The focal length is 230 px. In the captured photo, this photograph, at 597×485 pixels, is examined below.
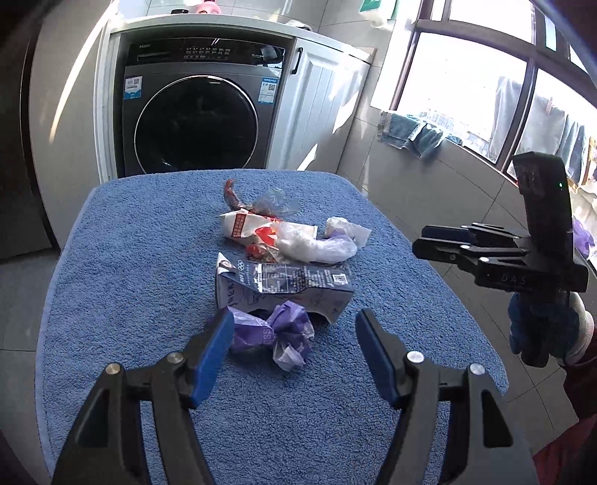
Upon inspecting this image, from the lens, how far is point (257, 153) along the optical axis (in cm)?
89.0

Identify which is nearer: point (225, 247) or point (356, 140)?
point (225, 247)

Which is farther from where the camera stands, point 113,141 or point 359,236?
point 113,141

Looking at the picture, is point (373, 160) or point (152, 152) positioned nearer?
point (152, 152)

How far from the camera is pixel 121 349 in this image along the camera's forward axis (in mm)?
151

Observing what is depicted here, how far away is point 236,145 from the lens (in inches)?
31.62

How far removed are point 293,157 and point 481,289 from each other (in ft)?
3.15

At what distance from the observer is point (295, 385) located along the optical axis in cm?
17.6

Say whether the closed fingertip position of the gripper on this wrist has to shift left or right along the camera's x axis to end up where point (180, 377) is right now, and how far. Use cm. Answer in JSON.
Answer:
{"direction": "left", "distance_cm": 4.0}

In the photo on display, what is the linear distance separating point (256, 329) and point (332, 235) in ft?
0.59

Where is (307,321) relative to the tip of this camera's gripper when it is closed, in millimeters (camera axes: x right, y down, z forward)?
(11, 25, 59)

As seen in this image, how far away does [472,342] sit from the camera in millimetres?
246

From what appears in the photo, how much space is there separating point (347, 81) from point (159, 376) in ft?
3.79

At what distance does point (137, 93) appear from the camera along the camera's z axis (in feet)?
1.63

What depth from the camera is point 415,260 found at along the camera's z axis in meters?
0.36

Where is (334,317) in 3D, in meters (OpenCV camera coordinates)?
(0.040, 0.066, 0.221)

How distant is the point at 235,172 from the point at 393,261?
352 mm

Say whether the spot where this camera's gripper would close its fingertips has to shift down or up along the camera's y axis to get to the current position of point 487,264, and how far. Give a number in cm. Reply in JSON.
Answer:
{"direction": "up", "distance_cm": 2.6}

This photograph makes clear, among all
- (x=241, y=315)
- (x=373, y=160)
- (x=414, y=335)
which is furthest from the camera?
(x=373, y=160)

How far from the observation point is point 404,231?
0.86m

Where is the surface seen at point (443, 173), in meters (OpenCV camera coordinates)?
(0.525, -0.277, 0.653)

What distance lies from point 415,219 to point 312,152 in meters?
0.57

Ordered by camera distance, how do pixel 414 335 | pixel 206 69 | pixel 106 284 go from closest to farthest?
pixel 106 284 < pixel 414 335 < pixel 206 69

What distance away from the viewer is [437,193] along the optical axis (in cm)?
69.3

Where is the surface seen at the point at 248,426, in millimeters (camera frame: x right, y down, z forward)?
(-36, 136, 138)

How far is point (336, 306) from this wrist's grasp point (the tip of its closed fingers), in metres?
0.09

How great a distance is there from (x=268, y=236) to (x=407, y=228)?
750 millimetres
